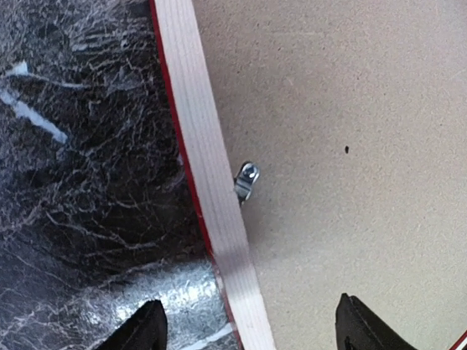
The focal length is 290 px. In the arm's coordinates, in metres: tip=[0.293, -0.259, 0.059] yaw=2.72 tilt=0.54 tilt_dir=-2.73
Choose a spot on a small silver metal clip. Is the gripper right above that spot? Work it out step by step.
Small silver metal clip: pixel (247, 175)
Where the gripper would land: (217, 272)
Offset right in the picture ≈ 0.014 m
Offset up in the picture ≈ 0.048 m
Picture right, in the arm's axes = (cos(yaw), sin(yaw)) = (cos(2.72), sin(2.72)) = (-0.912, 0.409)
Picture up, in the arm's axes = (-sin(yaw), cos(yaw)) = (-0.409, -0.912)
Move = offset right · picture right + offset up · picture up = 0.014 · (-0.912, 0.409) + 0.048 · (-0.409, -0.912) = (-0.032, -0.038) m
Goal = tip + move = (0.293, -0.259) + (-0.032, -0.038) = (0.261, -0.297) m
Length of the move = √((-0.032)² + (-0.038)²) = 0.050 m
Lined up (within 0.02 m)? 0.050 ≥ 0.02, so no
